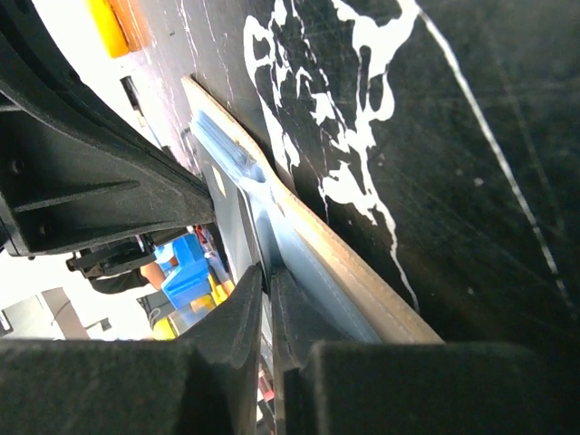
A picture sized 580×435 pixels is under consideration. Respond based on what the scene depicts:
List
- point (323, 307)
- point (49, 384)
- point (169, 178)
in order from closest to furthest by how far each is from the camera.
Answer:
point (49, 384)
point (323, 307)
point (169, 178)

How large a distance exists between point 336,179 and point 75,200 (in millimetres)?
132

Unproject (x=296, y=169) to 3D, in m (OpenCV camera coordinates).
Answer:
(0.002, -0.012, 0.101)

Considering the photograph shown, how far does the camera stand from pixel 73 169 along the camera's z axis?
0.157 meters

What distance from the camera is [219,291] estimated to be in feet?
2.517

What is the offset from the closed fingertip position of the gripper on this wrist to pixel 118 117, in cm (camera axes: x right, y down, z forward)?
(-6.5, -6.4, 1.7)

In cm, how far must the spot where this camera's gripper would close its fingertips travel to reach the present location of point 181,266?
74.2

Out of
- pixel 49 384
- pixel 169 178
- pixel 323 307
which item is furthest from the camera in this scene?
pixel 169 178

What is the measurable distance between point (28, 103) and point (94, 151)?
3.0cm

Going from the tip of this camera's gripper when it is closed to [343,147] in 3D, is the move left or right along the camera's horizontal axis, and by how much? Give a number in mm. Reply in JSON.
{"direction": "right", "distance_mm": 19}

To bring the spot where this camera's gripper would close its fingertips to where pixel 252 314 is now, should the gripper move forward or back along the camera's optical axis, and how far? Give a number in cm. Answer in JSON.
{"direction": "back", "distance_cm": 5.4}

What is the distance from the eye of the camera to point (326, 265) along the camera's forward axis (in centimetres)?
9.7

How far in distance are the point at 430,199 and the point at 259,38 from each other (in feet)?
0.174

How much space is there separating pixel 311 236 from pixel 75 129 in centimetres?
10.3

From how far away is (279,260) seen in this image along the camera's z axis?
13.0 centimetres

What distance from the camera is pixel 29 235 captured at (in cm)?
15.7

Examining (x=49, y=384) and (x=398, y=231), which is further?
(x=398, y=231)

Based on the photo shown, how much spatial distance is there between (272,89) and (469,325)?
0.064 m

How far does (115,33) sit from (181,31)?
0.800ft

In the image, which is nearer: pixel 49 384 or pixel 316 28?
pixel 49 384

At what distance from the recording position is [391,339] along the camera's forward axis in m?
0.078

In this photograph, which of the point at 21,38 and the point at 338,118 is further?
the point at 21,38

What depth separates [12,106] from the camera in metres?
0.138

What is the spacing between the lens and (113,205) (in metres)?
0.169

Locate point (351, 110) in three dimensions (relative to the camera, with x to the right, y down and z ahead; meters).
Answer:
(0.010, -0.018, 0.065)

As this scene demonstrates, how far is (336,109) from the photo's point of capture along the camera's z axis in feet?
0.227

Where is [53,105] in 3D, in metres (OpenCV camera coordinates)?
(-0.086, -0.041, 0.138)
